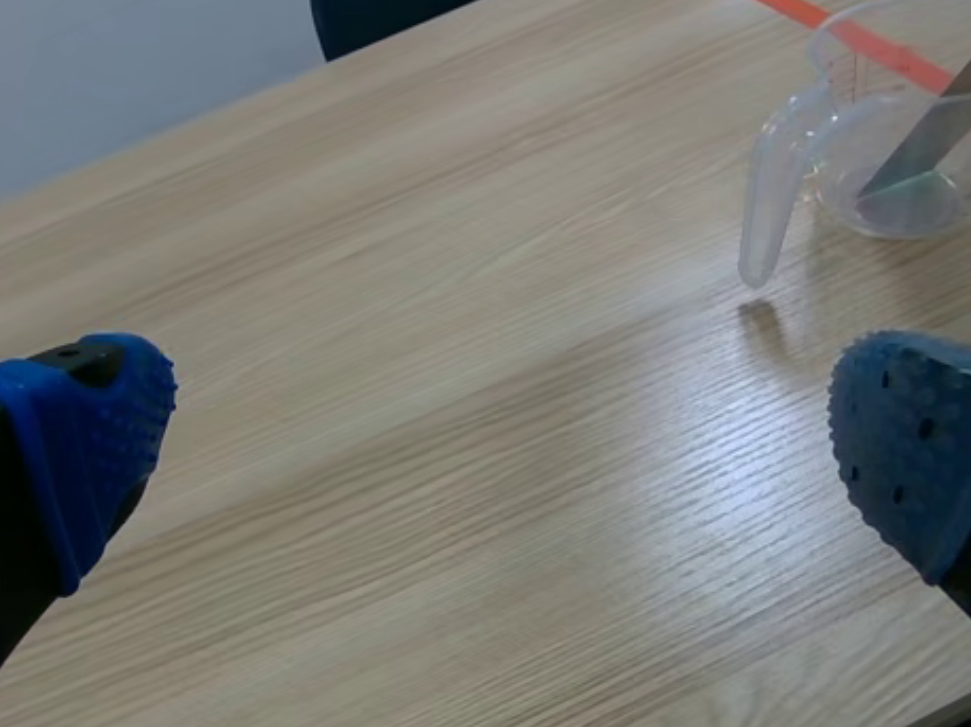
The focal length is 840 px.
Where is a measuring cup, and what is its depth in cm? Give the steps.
Pixel: (885, 56)
Endpoints: (844, 11), (912, 237)
Apparent span = √((912 − 844)² + (237 − 11)²) = 236 px
Real span ≈ 11.2 cm
Depth = focal length × real span / apparent span = 840 × 11.2 / 236 = 39.9 cm
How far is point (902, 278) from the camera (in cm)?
38.8
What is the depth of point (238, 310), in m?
0.49
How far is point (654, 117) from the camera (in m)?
0.52
